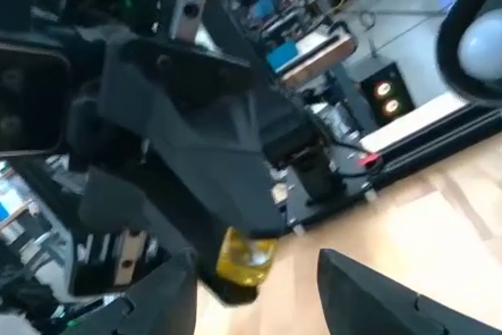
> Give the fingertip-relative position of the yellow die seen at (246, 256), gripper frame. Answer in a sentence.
It needs 0.5 centimetres to the left, 0.7 centimetres up and 0.7 centimetres back.
